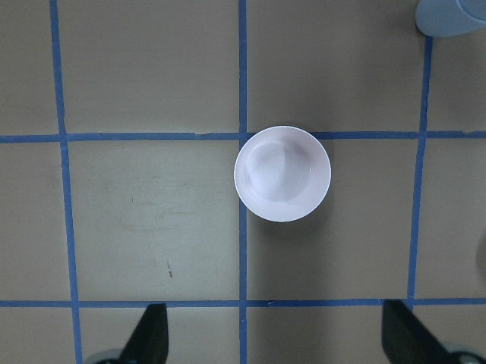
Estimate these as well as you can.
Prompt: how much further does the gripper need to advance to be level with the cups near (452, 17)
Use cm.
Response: 24.6 centimetres from the fingertips.

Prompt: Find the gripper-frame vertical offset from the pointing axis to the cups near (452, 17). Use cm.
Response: It's 21.6 centimetres up in the gripper's frame.

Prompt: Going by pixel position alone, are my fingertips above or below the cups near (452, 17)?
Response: In the picture, the fingertips are below the cups near (452, 17).

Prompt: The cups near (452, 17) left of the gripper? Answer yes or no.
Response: No.

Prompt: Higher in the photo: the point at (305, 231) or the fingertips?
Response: In the photo, the point at (305, 231) appears higher than the fingertips.

